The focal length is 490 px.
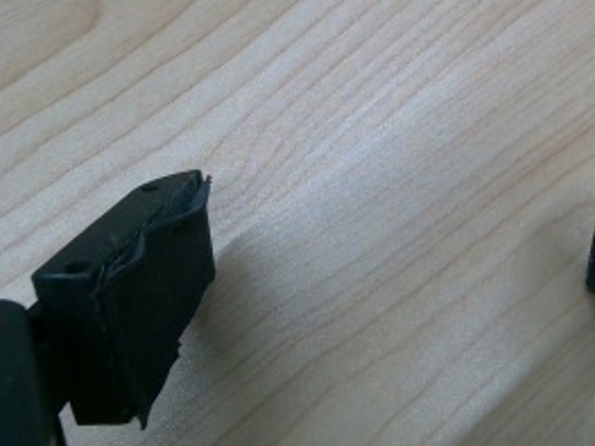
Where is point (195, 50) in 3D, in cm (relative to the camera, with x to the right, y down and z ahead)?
(-2.5, -4.4, 12.9)

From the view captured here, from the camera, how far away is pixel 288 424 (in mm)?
92

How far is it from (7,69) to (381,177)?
98mm

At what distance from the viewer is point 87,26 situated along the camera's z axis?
13.7 cm

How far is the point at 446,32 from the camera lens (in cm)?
12.3

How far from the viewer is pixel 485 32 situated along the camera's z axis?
122mm

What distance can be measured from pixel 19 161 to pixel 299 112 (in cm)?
6.5

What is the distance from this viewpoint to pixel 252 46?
128 millimetres

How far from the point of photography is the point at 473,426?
0.087m

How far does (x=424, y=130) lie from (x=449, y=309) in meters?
0.043

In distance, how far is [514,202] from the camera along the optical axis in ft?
0.336

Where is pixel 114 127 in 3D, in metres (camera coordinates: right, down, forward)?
(-0.042, -0.022, 0.122)

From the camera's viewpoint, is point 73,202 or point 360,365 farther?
point 73,202

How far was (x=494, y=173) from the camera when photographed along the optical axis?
0.347ft

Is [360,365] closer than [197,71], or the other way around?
[360,365]

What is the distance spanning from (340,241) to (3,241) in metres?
0.072

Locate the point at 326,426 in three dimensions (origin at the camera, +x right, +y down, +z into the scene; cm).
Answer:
(0.6, 3.7, 9.1)

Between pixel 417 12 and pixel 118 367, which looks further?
pixel 417 12

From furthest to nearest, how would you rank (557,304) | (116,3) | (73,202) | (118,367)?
(116,3), (73,202), (557,304), (118,367)

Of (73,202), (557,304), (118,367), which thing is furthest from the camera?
(73,202)

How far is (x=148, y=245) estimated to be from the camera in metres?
0.075

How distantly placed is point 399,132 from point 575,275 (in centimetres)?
5.0
